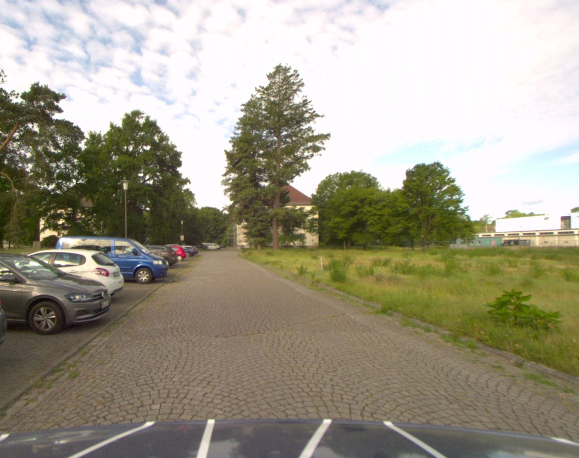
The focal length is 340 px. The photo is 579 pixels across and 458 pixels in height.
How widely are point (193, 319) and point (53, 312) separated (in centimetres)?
291

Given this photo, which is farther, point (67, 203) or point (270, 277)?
point (67, 203)

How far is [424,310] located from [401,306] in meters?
0.75

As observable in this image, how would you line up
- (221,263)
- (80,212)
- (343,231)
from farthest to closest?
(343,231) > (80,212) > (221,263)

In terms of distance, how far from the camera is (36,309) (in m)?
5.29

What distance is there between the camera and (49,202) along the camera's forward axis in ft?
133

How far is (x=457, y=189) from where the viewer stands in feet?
155

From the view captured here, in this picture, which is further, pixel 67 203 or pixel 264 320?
pixel 67 203

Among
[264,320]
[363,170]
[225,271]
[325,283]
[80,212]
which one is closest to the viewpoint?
[264,320]

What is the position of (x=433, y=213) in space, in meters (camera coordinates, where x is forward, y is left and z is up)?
(52.72, -18.63, 1.96)

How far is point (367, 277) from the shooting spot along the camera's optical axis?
1459cm

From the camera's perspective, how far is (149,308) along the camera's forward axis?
8.78m

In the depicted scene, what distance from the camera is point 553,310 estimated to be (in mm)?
9216

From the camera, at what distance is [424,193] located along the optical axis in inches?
1857

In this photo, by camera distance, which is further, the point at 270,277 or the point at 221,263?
the point at 221,263

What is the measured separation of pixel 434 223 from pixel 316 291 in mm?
35852

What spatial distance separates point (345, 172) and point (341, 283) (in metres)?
73.9

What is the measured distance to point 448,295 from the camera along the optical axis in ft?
36.0

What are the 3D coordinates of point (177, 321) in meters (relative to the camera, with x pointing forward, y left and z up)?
(7.15, 2.48, -2.03)

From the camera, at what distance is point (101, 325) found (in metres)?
6.57

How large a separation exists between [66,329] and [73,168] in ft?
165

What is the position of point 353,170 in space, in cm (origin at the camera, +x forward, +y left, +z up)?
(8145, -1295, 1271)

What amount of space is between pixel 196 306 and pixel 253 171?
45.6 metres
